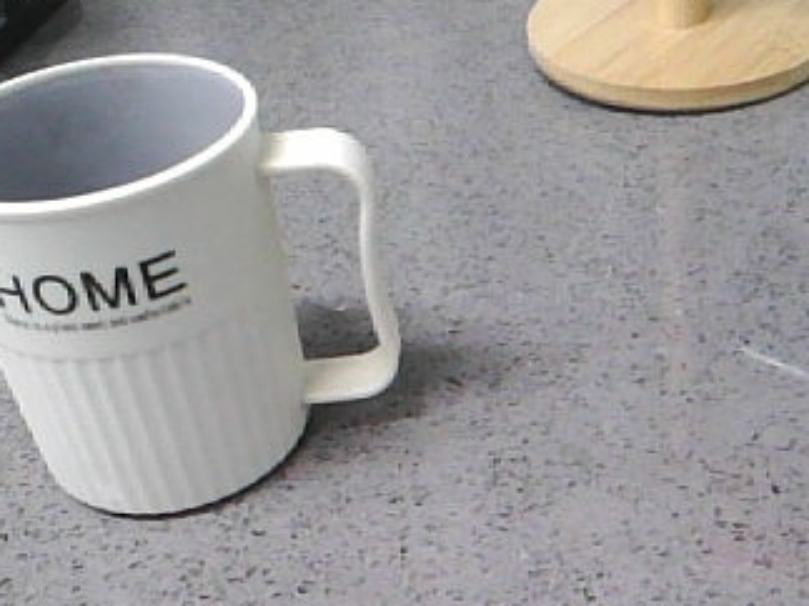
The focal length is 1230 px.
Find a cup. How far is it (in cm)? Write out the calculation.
Position in the image: (194, 374)
Endpoints: (86, 61), (280, 463)
Span in the image = √((280 − 86)² + (463 − 61)²) = 446 px
True span ≈ 11.7 cm
Distance from the camera = focal length × true span ÷ span in the image = 1230 × 11.7 ÷ 446 = 32.3 cm
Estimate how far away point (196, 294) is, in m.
0.293
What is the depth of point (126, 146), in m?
0.337
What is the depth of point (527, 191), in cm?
44.7
